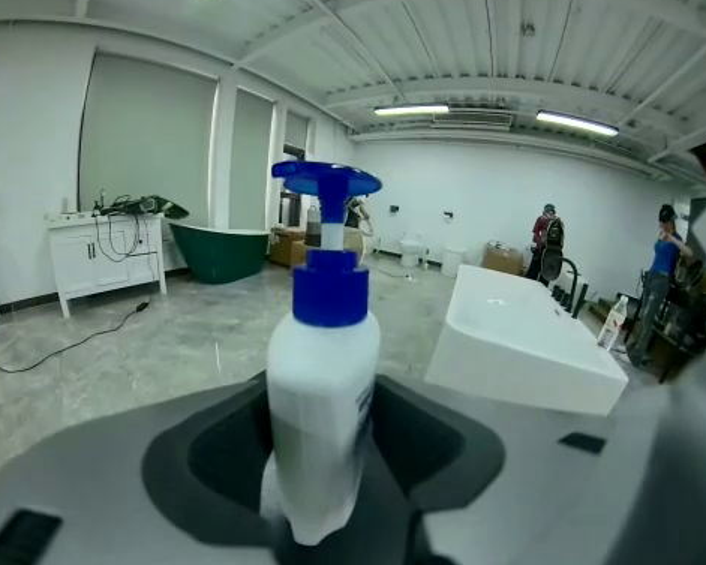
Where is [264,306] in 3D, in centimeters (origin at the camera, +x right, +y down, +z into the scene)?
(-79.2, 22.5, 193.7)

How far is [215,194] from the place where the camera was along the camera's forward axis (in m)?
2.463

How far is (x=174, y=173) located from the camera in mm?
1994

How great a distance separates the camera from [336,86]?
2895mm

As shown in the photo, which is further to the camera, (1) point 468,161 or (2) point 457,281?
(1) point 468,161

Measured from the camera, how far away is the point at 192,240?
1.840 metres

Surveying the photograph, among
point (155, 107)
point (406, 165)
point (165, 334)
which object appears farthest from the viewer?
point (406, 165)

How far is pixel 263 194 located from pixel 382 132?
9.174 feet

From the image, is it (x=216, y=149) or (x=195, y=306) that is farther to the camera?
(x=216, y=149)

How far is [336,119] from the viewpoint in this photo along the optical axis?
4.015 meters

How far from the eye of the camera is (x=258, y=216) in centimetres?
329.6

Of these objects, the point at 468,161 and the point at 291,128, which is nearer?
the point at 291,128

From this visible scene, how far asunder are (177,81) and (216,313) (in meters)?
2.770

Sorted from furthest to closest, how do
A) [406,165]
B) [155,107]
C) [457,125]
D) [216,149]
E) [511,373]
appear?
[406,165], [457,125], [216,149], [155,107], [511,373]

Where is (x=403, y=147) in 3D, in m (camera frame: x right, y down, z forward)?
(1.138, -2.819, 4.323)

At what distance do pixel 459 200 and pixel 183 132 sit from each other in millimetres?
4612

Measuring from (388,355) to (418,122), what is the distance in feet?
14.145

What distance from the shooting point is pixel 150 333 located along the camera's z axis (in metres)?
1.211

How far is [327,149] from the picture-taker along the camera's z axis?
4069 mm

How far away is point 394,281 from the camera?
10.546ft

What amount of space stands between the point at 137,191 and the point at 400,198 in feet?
14.900

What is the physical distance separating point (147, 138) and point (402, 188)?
14.613 feet

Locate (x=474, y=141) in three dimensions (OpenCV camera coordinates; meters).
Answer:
(2.377, -2.610, 3.667)
